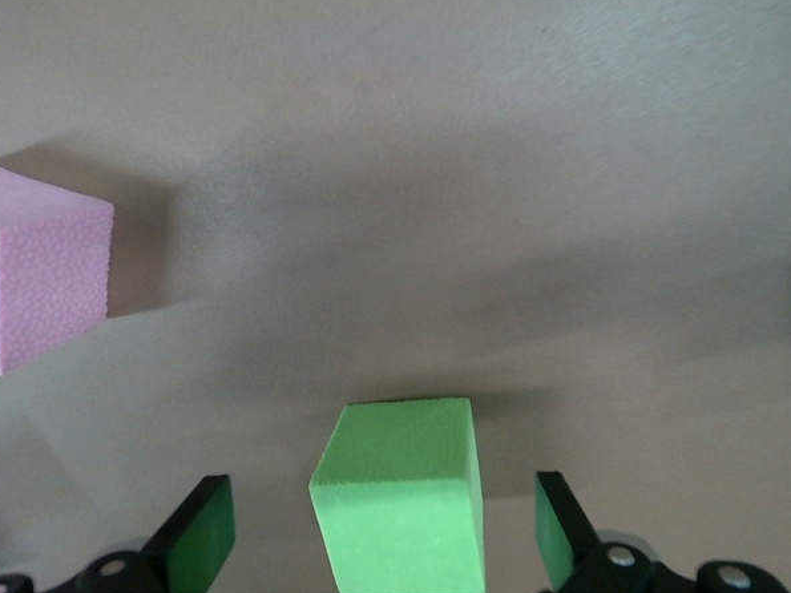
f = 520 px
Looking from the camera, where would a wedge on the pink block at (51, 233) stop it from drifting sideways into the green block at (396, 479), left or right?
right
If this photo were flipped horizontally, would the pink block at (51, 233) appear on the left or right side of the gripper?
right
